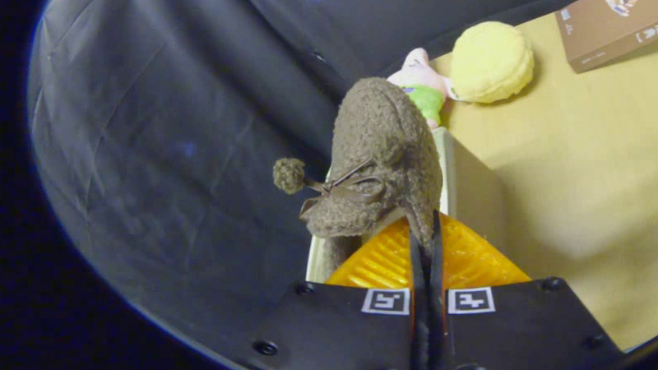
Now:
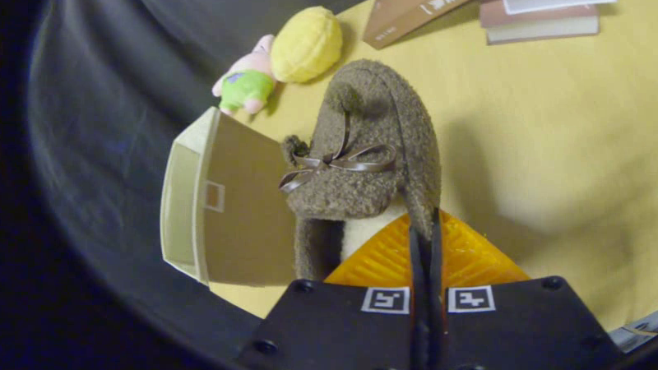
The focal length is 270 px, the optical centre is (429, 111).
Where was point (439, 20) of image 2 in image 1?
[643, 49]
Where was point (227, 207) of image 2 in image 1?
hidden
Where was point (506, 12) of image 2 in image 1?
out of view
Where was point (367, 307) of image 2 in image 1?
on the gripper
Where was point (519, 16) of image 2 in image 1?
out of view
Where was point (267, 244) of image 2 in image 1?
hidden
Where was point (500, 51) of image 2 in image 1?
out of view
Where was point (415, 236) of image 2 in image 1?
on the gripper
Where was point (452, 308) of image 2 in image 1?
on the gripper
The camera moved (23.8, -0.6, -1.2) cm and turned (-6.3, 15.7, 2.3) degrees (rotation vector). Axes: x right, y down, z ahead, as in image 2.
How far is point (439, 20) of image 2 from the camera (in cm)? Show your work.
In image 1: (643, 49)
Lens distortion: too large to triangulate
Depth by eye ≈ 44.9 cm
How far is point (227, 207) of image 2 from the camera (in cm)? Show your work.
In image 1: hidden, so can't triangulate
Depth by eye ≈ 24.3 cm
